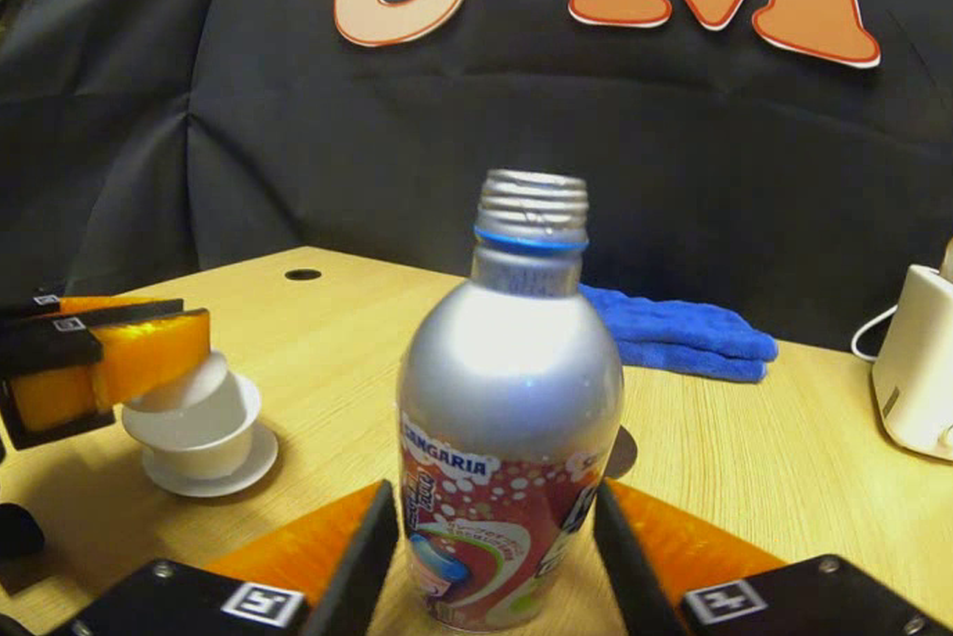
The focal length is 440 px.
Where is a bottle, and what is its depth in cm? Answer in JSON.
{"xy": [514, 365], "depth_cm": 9.5}
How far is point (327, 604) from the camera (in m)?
0.071
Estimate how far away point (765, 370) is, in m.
0.382
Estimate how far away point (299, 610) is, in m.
0.064
